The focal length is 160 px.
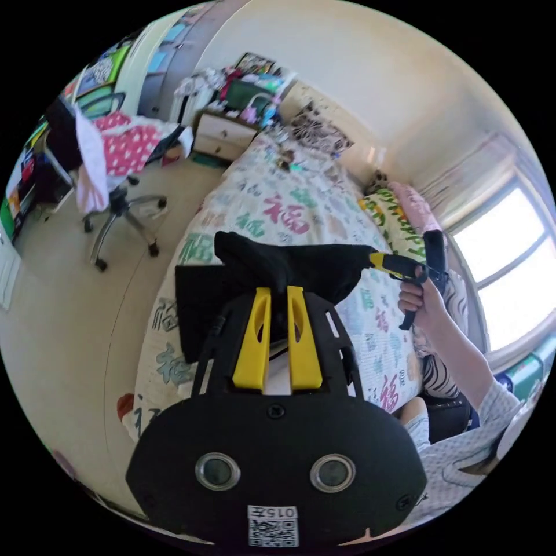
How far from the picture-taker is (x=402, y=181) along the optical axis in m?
1.599

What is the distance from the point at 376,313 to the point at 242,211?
2.627 feet

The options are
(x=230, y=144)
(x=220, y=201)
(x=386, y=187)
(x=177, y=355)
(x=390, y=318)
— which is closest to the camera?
(x=177, y=355)

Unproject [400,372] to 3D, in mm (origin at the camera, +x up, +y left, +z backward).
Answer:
(-515, -706, -705)

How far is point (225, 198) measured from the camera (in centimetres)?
58.2

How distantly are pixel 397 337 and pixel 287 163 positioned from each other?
1.354 m

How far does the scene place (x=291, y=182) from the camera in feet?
2.809

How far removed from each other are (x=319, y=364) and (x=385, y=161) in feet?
8.088

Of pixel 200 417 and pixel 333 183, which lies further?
pixel 333 183

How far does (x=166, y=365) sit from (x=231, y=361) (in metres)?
0.328

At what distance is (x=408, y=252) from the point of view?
44.91 inches

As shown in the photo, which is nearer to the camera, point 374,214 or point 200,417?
point 200,417

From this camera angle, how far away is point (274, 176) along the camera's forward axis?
807 mm

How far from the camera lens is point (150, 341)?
0.277 meters

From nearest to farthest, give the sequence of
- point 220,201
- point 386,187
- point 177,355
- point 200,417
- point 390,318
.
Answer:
point 200,417 < point 177,355 < point 220,201 < point 390,318 < point 386,187

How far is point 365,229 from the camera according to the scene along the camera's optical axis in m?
1.112

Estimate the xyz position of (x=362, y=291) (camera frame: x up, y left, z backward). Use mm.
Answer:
(-36, -415, -754)

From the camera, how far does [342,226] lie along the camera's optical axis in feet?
3.011

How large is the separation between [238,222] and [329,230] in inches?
19.65

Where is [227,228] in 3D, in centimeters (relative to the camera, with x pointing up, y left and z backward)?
(18.9, 17.9, -52.0)

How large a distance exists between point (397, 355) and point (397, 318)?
0.245 metres

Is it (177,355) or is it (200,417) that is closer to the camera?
(200,417)

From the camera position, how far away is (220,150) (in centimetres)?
114.3
